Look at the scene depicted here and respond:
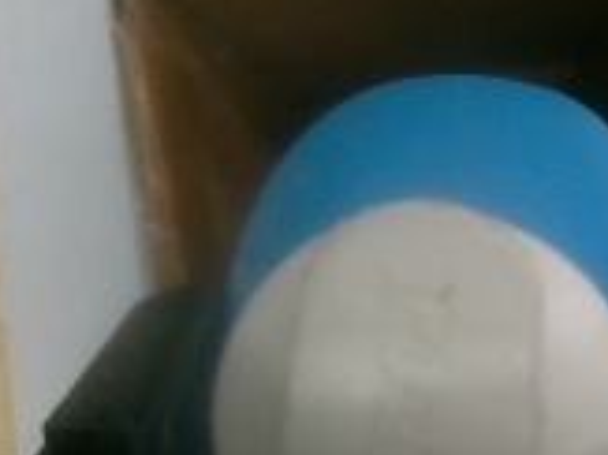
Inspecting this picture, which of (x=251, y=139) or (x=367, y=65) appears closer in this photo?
(x=251, y=139)

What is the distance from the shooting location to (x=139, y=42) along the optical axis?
13.7cm

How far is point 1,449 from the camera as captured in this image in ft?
1.105

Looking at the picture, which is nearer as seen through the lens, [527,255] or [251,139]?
[527,255]

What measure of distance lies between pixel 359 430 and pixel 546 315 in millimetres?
20

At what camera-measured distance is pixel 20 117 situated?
0.329m

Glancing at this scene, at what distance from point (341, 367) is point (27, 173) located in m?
0.279

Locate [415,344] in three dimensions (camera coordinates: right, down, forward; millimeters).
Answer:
(10, 11, 73)

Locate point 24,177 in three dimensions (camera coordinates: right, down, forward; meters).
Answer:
(-0.109, -0.019, 0.328)

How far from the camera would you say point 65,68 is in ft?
1.065

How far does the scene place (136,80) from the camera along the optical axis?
0.137 metres

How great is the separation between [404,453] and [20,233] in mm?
284

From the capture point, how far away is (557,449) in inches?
2.76

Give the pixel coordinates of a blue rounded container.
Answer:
(445, 147)

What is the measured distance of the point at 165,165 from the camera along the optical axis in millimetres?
140

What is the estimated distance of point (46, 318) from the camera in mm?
324

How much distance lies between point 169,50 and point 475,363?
0.097 meters

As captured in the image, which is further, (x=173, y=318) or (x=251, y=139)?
(x=251, y=139)
